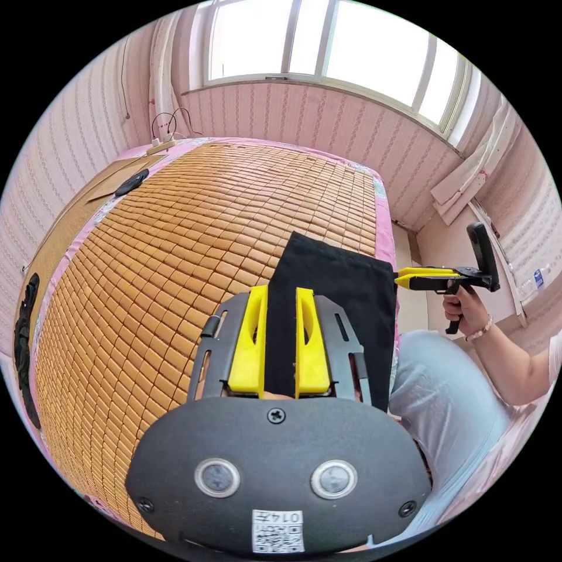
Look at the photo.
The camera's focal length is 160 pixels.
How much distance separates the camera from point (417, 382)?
It's roughly 0.190 m from the lens.
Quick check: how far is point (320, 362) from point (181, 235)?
It comes to 0.376 m.
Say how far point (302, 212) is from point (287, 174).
Around 0.209 m, point to point.
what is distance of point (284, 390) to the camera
I'd say 0.193 m.
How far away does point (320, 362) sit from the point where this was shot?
The camera is 0.070 m from point (320, 362).
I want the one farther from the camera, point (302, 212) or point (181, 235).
It's point (302, 212).
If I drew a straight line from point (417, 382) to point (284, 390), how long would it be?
Somewhere around 0.224 m.
